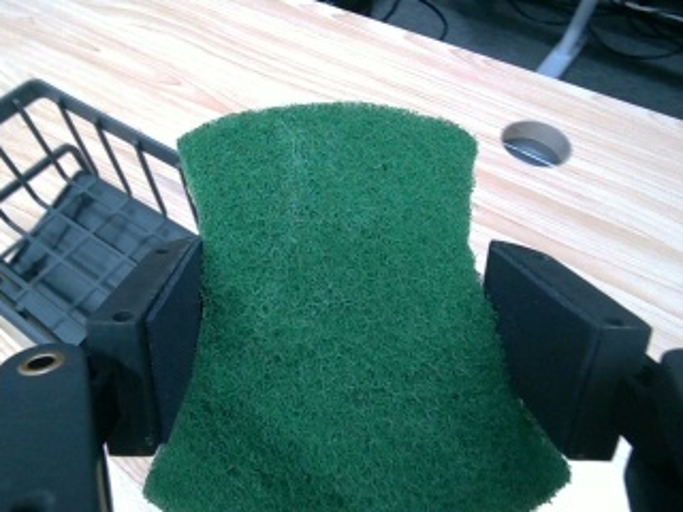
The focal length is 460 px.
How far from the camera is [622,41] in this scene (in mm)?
1537

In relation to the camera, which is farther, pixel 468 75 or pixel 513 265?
pixel 468 75

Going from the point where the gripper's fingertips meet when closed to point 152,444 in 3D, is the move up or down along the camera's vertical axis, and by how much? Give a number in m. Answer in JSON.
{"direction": "down", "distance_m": 0.021}

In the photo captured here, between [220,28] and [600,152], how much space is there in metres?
0.34

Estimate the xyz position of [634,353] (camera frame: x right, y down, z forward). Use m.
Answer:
(0.043, 0.014, 0.071)

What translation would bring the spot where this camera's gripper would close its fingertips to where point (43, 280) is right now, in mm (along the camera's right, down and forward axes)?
(-155, 4, 116)

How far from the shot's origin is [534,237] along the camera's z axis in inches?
11.94

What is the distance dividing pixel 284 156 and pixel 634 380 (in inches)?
2.72

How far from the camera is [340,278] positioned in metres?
0.08

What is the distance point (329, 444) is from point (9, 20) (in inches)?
21.40

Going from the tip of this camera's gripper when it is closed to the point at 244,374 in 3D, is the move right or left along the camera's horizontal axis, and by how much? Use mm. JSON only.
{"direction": "left", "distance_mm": 17}

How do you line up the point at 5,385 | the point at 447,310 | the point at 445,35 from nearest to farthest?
the point at 5,385
the point at 447,310
the point at 445,35

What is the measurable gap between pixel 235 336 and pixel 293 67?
364 mm

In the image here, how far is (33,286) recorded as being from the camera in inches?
8.68

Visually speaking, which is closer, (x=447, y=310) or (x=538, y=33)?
(x=447, y=310)

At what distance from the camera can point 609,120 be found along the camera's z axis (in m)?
0.37

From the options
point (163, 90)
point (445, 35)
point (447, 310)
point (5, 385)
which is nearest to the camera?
point (5, 385)

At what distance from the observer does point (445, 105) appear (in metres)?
0.38

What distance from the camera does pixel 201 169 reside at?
93mm

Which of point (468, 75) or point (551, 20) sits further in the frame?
point (551, 20)

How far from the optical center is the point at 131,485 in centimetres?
21.0

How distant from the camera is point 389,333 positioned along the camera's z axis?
8.1 cm

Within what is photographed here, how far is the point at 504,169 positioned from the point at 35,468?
337 millimetres

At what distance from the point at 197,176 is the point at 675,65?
181.8 cm

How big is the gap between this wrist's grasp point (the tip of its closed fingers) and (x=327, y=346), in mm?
34

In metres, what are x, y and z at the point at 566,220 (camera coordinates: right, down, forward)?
(0.146, -0.023, 0.313)

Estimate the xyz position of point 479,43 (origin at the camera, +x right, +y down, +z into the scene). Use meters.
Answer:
(0.439, -0.682, 1.521)
